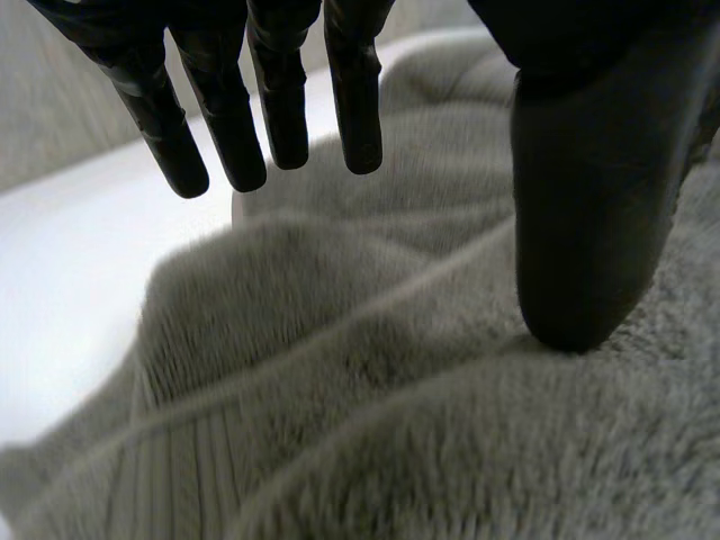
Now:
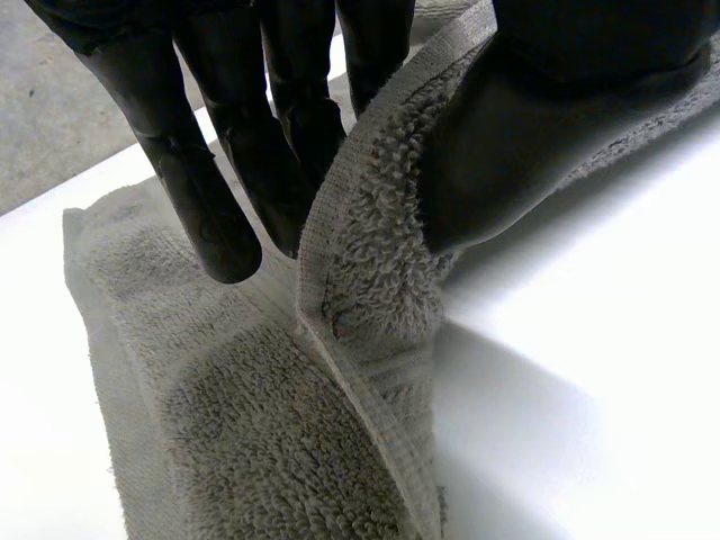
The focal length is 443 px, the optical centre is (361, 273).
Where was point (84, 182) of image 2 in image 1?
out of view
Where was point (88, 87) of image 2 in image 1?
out of view
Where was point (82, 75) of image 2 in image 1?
out of view
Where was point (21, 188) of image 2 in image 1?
out of view
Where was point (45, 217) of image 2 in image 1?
out of view
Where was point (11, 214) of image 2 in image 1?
out of view
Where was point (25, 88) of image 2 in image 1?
out of view
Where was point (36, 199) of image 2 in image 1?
out of view
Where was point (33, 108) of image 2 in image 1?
out of view
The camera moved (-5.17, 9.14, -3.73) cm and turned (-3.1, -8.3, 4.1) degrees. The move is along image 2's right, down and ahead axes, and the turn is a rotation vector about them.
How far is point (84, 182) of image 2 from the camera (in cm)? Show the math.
In image 1: out of view, so can't triangulate
Depth ≈ 53.0 cm
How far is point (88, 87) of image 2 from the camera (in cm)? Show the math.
In image 1: out of view, so can't triangulate
Depth ≈ 54.6 cm
